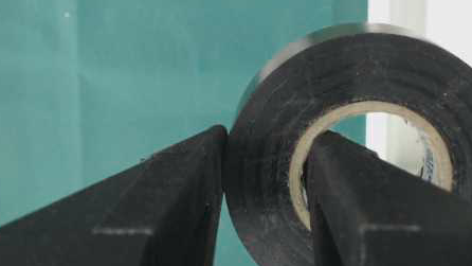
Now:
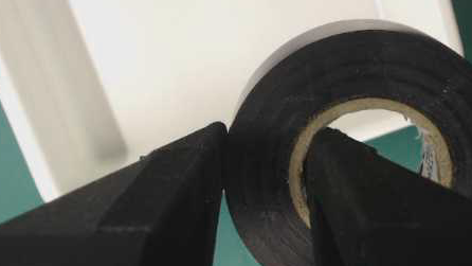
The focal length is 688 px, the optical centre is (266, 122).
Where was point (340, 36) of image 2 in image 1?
moved
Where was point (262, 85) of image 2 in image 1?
moved
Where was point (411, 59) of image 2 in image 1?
moved
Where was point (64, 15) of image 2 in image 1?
[418, 33]
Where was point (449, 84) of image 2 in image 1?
moved
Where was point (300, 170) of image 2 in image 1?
moved
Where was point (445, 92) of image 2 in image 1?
moved
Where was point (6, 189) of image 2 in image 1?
hidden
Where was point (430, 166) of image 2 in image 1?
moved
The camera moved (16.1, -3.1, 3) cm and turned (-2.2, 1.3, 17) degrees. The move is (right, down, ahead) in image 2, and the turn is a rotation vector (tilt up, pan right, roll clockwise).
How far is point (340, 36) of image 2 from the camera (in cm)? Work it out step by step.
Match in image 1: it moved, so can't triangulate
Depth ≈ 14.8 cm
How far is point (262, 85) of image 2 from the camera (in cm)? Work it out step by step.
Match in image 1: it moved, so can't triangulate
Depth ≈ 15.0 cm
